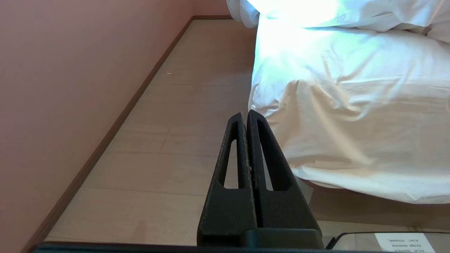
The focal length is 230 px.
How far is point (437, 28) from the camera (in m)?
0.424
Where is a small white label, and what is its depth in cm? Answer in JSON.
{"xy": [408, 242], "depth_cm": 48.4}
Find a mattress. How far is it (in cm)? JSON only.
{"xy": [350, 92], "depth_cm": 42.1}
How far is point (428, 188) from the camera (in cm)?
48.2
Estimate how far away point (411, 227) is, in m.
0.733
